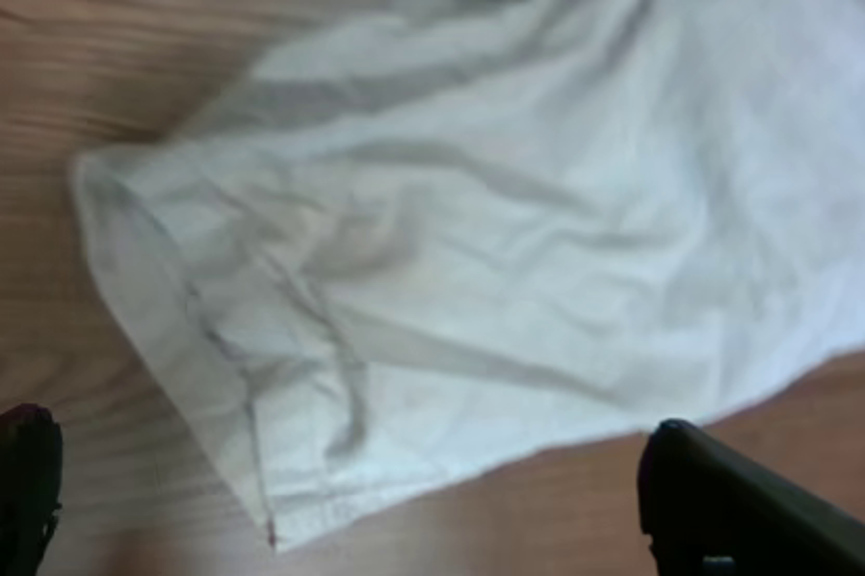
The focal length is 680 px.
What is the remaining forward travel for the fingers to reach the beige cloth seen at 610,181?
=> 0.240 m
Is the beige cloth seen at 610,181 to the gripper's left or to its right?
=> right
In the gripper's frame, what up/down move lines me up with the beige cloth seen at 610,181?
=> down 0.066 m
